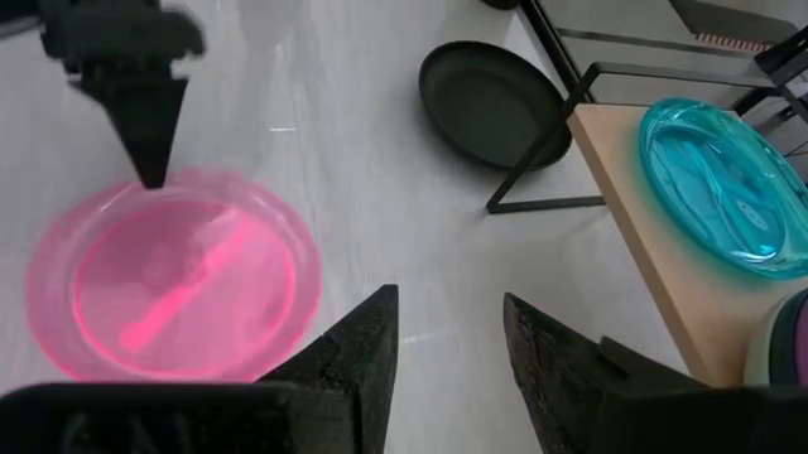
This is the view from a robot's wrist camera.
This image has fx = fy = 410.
[request] How far would my fingertips travel in a straight line to get to the black plate at (491, 102)? Use millimeters. Return JSON.
[reply] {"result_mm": 435}
[request] tcp to the translucent pink plate at (177, 273) along the approach axis, how far
Use millimeters. Return JSON.
[reply] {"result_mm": 179}
[request] Determine if the end effector, advanced 340 mm along its pointing direction, would still be short of the cyan plate at (720, 183). Return JSON.
[reply] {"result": false}
[request] In order to align with the translucent pink plate at (177, 273), should the arm translate left or right? Return JSON.
[reply] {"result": "left"}
[request] Which way must you shift to be aligned with the cyan plate at (720, 183): left or right? Return JSON.
[reply] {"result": "right"}
